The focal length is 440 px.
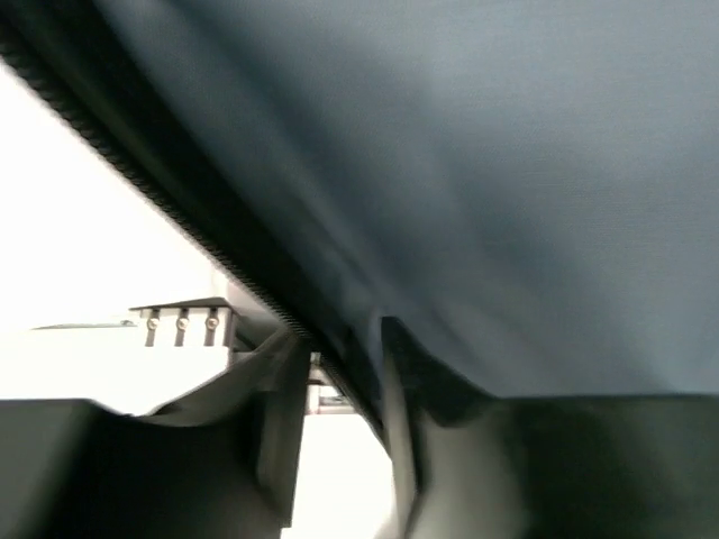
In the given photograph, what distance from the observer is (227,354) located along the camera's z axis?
0.418 meters

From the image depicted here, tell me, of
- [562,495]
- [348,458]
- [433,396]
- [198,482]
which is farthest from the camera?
[348,458]

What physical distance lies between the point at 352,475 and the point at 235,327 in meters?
0.177

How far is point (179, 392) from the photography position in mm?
407

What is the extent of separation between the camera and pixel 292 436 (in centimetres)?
10.3

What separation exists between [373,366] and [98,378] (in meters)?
0.374

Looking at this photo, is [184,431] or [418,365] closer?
[184,431]

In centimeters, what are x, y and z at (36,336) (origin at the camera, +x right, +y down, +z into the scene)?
(-32.8, 6.1, 43.7)

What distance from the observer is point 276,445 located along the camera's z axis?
8.4 cm

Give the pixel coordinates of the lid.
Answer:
(472, 168)

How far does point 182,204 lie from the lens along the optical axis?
10.2 centimetres

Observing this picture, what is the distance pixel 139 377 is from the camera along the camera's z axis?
0.415 m

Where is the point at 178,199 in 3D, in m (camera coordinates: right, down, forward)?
(-0.043, -0.018, 0.101)

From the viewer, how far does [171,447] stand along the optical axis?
45 mm

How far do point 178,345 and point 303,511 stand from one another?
192mm

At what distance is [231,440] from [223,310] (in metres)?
0.390

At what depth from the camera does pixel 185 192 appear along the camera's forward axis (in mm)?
102

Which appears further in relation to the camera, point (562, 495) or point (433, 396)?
point (433, 396)
